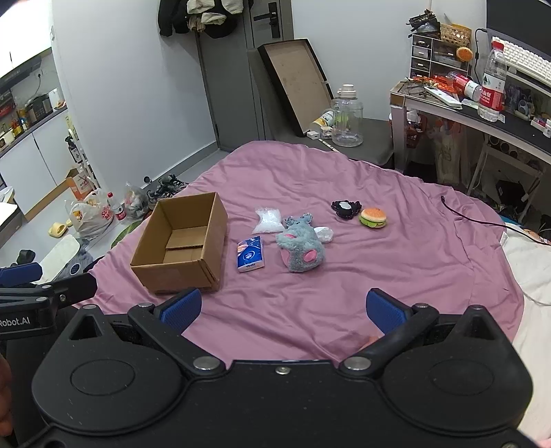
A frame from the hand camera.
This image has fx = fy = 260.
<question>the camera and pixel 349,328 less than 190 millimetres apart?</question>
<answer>nope</answer>
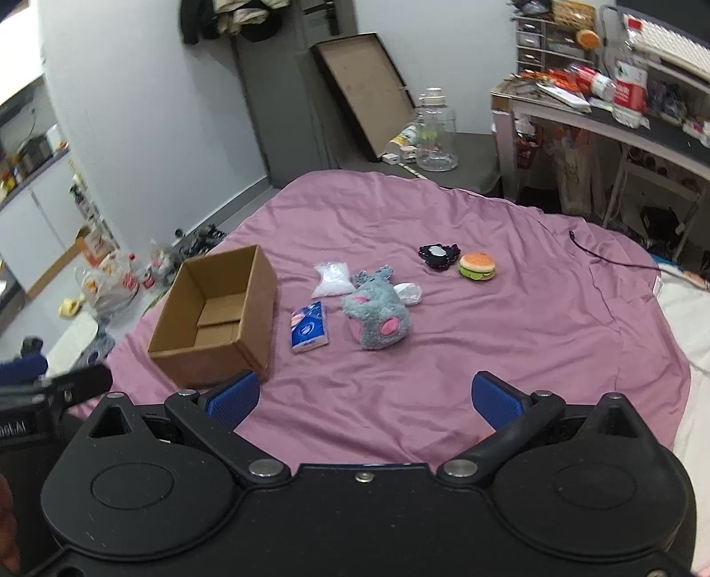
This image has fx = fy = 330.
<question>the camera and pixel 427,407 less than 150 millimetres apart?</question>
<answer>nope</answer>
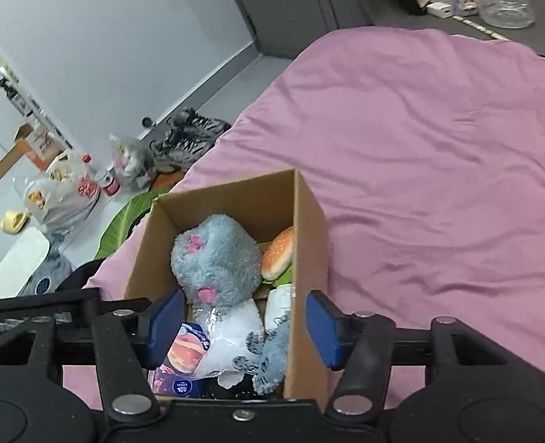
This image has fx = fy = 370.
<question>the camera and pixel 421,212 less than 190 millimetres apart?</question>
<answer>nope</answer>
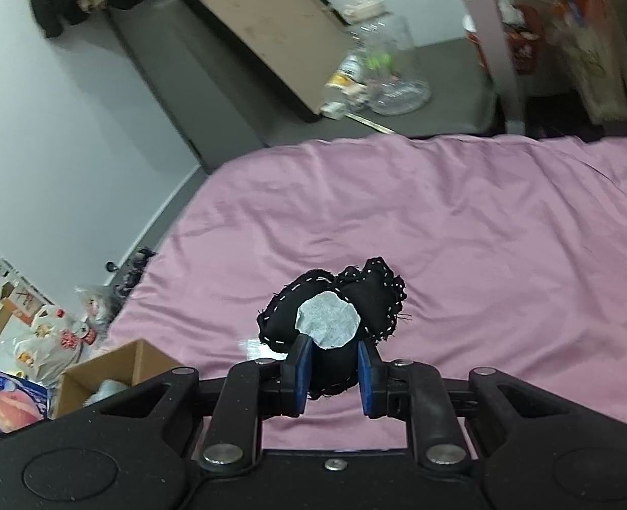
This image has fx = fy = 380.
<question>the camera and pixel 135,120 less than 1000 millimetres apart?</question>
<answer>nope</answer>
